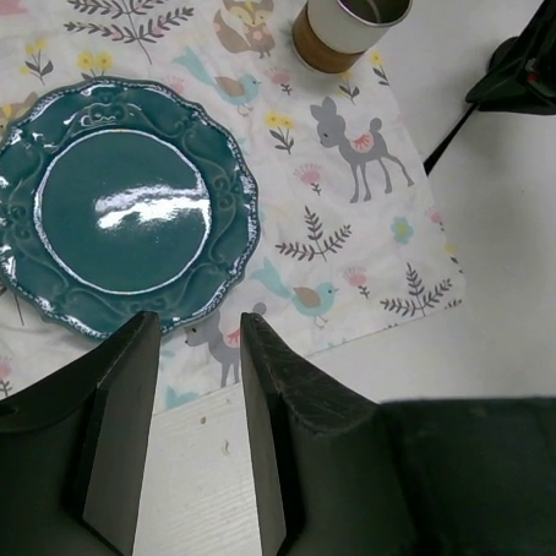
- For a two-finger grasp, how wide is the teal plate at <120, 212>? [inches] Tell me briefly.
- Just about 7.9 in.
- Camera-to-teal plate at <120, 212> range? [inches] Tell me briefly.
- The depth is 14.6 in.
